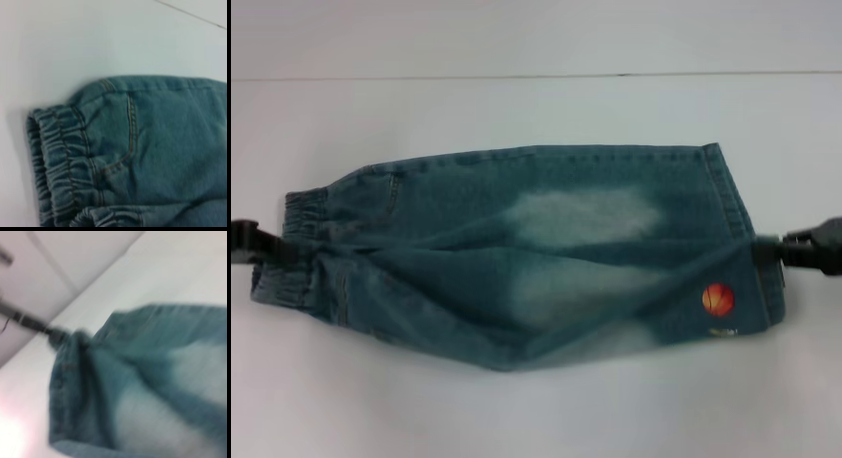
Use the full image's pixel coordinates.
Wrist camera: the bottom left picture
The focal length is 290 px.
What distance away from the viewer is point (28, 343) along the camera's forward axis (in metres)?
0.881

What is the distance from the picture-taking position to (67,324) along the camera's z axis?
0.817m

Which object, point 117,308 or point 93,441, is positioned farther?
point 117,308

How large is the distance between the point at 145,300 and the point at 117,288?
0.533ft

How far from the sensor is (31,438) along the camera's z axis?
525 mm

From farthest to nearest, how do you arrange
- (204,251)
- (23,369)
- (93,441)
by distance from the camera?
(23,369) > (204,251) > (93,441)

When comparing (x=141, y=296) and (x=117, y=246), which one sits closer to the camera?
(x=141, y=296)

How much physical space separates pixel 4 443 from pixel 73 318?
376 mm

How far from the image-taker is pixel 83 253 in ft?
2.852

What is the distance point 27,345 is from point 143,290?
0.408 metres

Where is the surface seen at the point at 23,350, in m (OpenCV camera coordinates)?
(-0.266, 0.018, 0.871)

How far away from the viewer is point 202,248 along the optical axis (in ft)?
2.110

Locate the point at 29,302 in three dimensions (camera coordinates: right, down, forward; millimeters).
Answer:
(-241, -120, 840)

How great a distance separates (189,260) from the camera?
642mm

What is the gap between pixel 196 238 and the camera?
2.303 feet

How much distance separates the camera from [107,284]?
0.854 meters

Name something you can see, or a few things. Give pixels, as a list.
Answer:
- shorts (170, 387)

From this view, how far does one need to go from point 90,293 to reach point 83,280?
0.052 m
